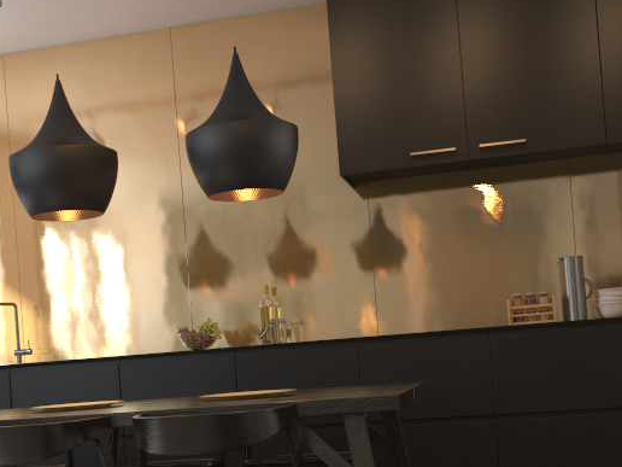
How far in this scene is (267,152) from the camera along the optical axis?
3749 mm

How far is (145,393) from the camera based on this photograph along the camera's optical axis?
543 centimetres

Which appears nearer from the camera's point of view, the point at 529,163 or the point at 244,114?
the point at 244,114

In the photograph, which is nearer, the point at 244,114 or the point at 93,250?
the point at 244,114

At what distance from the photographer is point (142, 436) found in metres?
3.03

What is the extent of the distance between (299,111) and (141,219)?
1.11 m

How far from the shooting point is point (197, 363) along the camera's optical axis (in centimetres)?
540

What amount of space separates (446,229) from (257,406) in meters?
2.91

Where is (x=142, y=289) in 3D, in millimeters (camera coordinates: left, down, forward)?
(989, 324, 6226)

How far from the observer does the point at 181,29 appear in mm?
6339

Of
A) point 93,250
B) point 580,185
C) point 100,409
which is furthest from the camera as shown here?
point 93,250

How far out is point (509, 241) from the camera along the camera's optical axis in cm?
588

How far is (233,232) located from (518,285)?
162cm

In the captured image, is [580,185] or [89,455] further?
[580,185]

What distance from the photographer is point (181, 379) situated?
5408mm

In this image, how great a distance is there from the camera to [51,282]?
6334 millimetres

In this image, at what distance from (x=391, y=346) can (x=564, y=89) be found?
1.51 m

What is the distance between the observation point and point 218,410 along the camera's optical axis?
10.7ft

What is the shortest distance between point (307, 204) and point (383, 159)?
69 cm

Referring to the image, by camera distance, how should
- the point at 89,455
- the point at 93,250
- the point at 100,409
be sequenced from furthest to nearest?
the point at 93,250, the point at 89,455, the point at 100,409

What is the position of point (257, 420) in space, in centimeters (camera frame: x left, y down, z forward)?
(15, 53, 300)

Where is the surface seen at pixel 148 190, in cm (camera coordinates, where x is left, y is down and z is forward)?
(95, -25, 628)

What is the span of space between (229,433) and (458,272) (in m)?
3.14
